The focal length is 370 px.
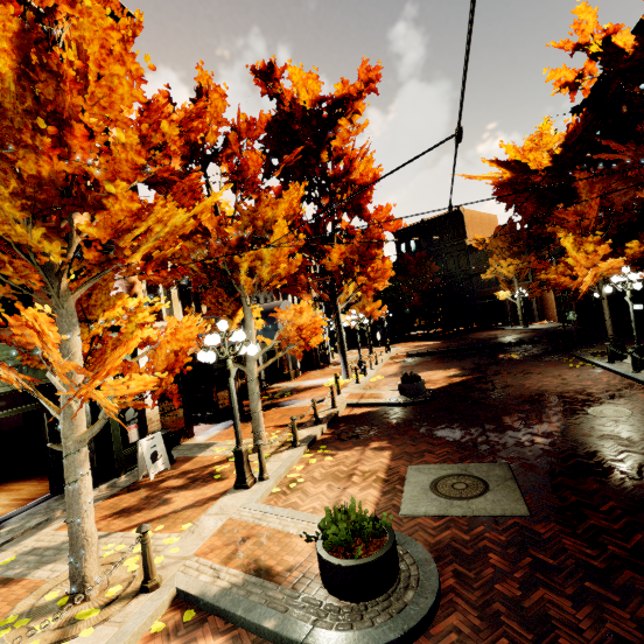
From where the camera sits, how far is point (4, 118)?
4.45 meters

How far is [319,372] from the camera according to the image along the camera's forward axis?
24.8 meters

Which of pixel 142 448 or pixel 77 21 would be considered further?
pixel 142 448

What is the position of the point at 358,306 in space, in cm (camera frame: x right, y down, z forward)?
(300, -130, 2985)

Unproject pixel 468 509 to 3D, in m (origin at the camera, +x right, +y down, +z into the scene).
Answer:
(2.48, 3.14, 6.34)

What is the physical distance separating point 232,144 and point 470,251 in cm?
3867

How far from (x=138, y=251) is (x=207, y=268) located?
4.38 meters

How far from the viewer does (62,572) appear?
20.4 ft

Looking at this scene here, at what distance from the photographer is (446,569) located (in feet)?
16.5

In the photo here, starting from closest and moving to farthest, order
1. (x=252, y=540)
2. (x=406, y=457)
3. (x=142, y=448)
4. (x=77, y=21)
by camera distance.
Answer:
(x=77, y=21)
(x=252, y=540)
(x=406, y=457)
(x=142, y=448)

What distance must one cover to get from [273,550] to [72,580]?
276 cm

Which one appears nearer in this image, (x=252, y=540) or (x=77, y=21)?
(x=77, y=21)

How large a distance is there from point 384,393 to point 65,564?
11.5m

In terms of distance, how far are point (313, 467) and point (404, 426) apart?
340 cm

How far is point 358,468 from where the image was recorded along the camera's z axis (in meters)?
8.75

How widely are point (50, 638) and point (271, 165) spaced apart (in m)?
19.8

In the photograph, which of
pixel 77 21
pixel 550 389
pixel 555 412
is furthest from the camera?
pixel 550 389

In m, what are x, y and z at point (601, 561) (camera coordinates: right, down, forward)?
(3.53, 3.02, 4.73)

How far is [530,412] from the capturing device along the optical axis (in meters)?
10.8

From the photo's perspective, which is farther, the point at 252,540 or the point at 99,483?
the point at 99,483

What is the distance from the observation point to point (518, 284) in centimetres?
3912

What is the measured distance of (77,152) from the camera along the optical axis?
4674mm

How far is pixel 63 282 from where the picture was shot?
5516mm
